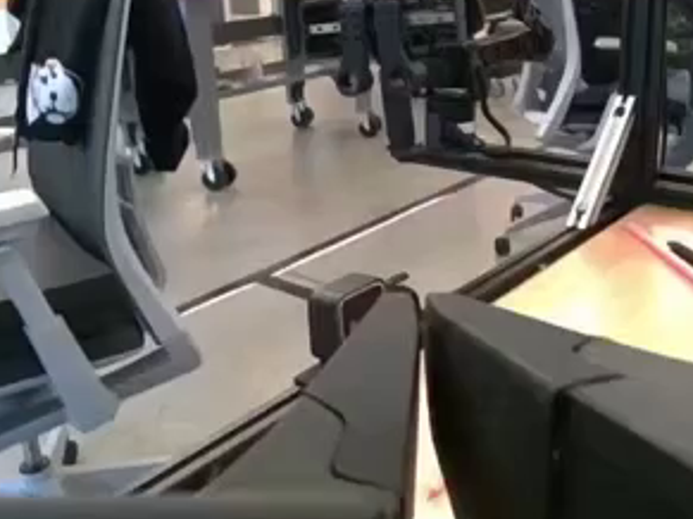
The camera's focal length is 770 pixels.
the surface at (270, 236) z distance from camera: 346.6cm.
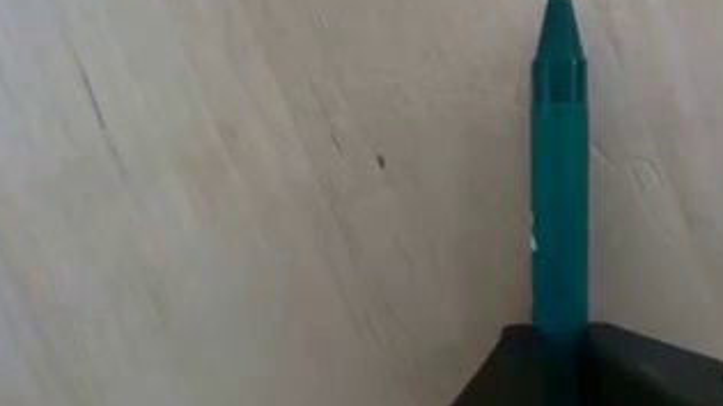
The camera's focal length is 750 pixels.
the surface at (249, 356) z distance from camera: 10.5cm.
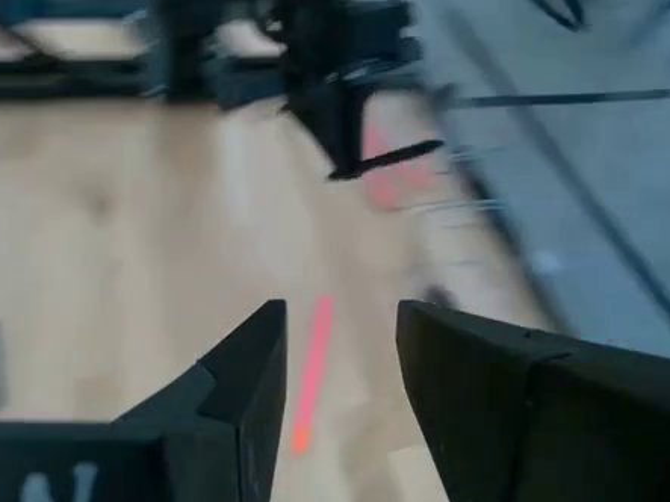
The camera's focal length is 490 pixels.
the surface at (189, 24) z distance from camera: 60.7cm.
